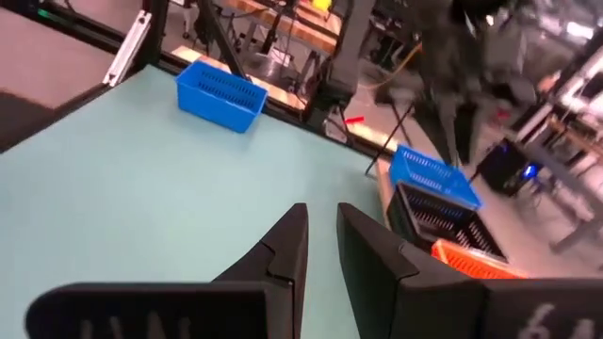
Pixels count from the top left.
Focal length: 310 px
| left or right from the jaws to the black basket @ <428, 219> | right |
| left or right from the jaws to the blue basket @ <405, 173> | right |
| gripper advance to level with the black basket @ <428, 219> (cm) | 34 |
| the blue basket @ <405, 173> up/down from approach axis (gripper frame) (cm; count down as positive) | 13 |
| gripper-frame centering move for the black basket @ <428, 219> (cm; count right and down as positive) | [19, 20] |
